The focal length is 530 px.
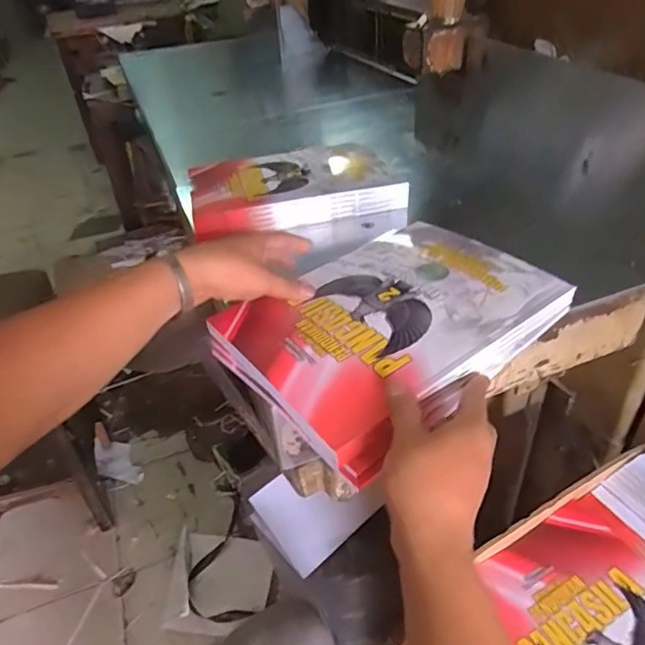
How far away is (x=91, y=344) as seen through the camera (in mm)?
401

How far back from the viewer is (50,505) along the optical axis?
4.175 feet

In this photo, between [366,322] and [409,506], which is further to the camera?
[366,322]

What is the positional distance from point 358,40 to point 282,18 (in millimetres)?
195

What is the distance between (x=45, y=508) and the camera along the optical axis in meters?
1.263

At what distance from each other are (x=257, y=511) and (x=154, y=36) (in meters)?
2.162

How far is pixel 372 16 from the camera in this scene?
1.215 m

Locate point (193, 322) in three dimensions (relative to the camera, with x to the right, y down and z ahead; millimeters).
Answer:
(-399, 1, 1631)

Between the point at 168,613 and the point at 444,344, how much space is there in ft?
3.088

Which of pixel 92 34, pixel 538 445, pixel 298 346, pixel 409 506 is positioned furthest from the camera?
pixel 92 34

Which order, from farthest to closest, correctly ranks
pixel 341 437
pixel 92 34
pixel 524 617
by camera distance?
pixel 92 34 → pixel 524 617 → pixel 341 437

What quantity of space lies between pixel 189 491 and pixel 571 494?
97.0 cm

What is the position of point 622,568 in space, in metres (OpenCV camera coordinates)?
(0.306, 0.251, 0.544)

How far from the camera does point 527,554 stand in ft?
1.872

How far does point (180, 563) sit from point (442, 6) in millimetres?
1182

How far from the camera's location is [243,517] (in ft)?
4.134

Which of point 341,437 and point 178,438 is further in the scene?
point 178,438

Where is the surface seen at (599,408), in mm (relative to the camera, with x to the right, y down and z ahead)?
(410, 127, 791)

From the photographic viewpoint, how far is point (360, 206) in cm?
69.8

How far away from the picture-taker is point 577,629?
51.2 centimetres

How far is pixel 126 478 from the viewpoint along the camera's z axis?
1.354m

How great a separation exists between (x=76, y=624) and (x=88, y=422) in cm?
44.3

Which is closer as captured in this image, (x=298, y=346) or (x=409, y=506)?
(x=409, y=506)
